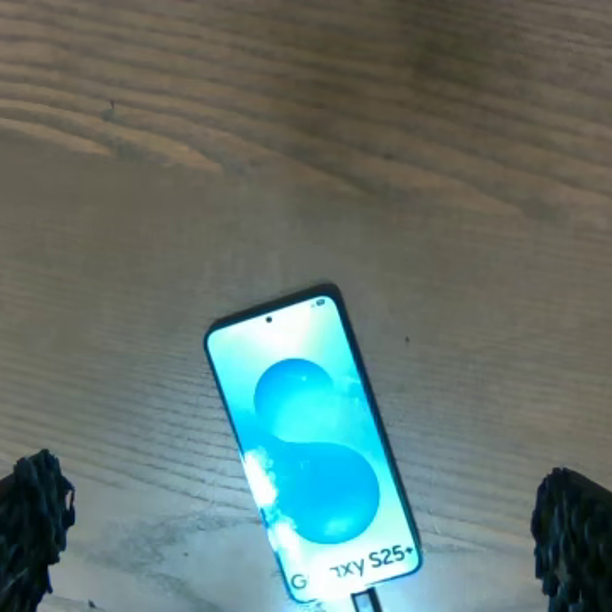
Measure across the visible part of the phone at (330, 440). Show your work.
True size ≈ 7.6 cm
Endpoints: (245, 468), (381, 425)
Apparent size = √((381 - 245)² + (468 - 425)²) = 143 px
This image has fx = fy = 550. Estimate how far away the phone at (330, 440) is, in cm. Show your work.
Depth = focal length × true size / apparent size = 550 × 7.6 / 143 = 29.2 cm
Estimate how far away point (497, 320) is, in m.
0.294
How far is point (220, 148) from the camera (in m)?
0.296
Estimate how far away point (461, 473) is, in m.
0.298
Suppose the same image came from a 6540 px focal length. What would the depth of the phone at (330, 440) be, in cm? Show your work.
Depth = focal length × true size / apparent size = 6540 × 7.6 / 143 = 347.6 cm
